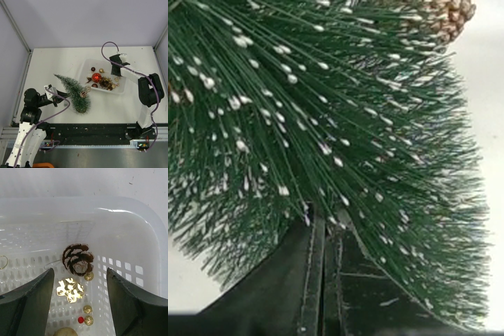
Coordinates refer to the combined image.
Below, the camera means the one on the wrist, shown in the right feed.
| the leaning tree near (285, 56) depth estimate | 115 mm |
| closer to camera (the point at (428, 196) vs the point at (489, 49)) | The point at (428, 196) |
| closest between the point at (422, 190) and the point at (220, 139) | The point at (220, 139) |
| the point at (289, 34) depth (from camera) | 115 mm |
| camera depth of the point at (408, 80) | 139 mm |
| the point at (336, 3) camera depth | 119 mm |
